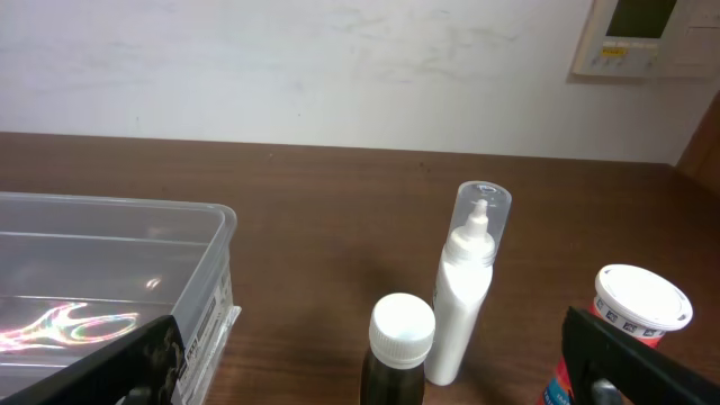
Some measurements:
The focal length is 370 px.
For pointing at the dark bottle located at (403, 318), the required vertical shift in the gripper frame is down.
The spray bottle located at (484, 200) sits 206 mm from the camera.
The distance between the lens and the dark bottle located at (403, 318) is 166 mm.
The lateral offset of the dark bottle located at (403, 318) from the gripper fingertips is 21 mm right.
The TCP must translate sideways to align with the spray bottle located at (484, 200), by 71 mm right.
